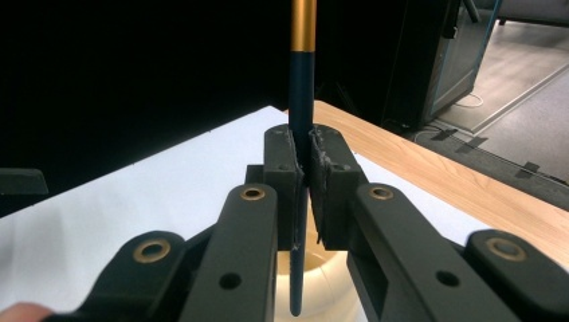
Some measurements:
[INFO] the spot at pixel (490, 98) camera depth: 183.6 cm
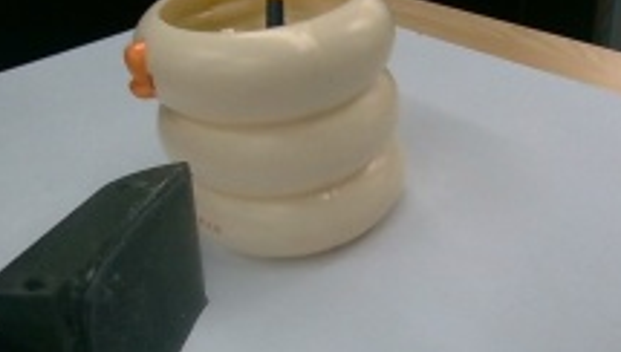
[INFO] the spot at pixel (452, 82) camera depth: 39.5 cm
